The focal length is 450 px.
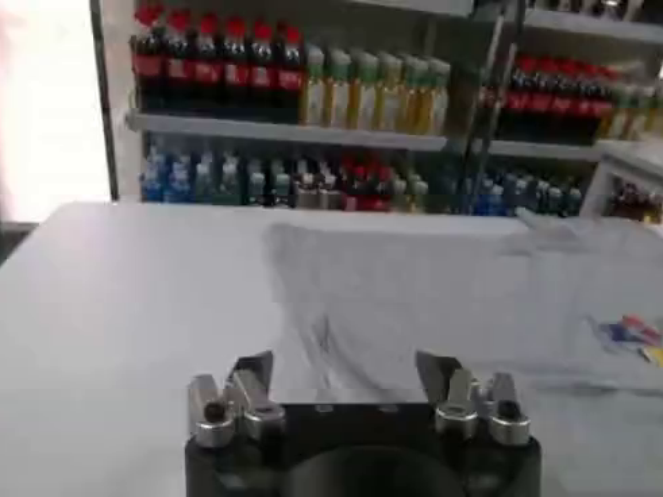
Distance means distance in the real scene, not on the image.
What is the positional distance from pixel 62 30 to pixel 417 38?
1.235 m

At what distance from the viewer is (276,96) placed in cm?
120.2

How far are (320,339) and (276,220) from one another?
0.681ft

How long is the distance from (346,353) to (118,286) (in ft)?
0.638

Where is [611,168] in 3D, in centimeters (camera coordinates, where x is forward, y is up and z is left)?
(123.3, 22.0, -76.6)

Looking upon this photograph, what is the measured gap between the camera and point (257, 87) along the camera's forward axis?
3.824 feet

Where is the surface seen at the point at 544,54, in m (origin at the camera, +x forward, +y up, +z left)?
(1.549, 0.667, -0.733)

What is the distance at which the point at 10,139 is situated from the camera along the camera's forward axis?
1.651 metres

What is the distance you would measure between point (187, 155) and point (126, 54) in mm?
323

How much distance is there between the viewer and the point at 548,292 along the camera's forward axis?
43.5cm

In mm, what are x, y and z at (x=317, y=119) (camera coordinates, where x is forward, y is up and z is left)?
(1234, 356, 38)

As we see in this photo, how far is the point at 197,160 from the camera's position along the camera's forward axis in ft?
4.361

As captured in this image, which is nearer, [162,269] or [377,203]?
[162,269]

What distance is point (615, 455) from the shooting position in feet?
0.876

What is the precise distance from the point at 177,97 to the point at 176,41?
0.448 ft

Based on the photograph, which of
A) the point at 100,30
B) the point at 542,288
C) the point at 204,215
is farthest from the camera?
the point at 100,30

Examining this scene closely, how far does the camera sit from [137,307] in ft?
1.114

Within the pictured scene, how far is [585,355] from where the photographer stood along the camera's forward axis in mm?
352

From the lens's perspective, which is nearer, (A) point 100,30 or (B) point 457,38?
(A) point 100,30

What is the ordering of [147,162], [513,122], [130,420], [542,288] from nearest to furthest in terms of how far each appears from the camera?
[130,420] → [542,288] → [147,162] → [513,122]

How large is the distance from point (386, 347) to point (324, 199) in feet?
3.292

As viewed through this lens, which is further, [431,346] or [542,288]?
[542,288]

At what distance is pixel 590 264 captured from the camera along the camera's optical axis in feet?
1.641
